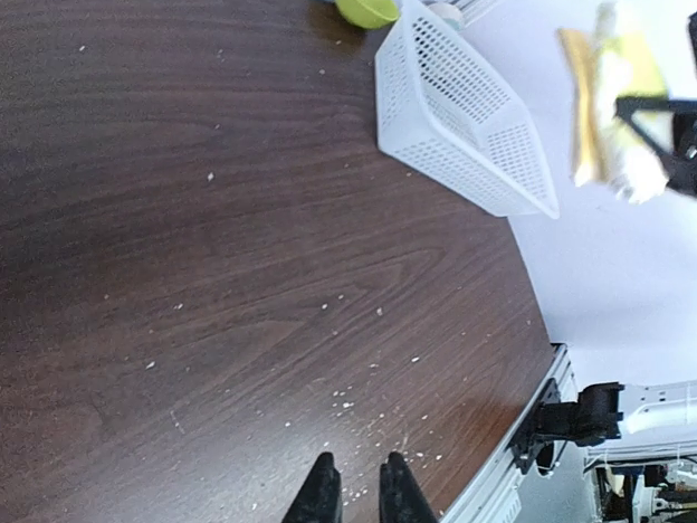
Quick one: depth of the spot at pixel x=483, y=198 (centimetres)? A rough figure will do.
I'd say 53 cm.
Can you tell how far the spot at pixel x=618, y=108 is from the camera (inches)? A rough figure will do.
About 7 in.
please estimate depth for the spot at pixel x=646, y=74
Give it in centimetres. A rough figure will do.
About 17 cm from the camera.
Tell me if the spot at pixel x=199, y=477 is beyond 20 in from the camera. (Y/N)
N.
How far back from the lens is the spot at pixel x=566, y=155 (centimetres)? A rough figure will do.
That's 60 cm.
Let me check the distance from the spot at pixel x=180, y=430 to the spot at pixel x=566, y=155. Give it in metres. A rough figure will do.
About 0.71 m apart.
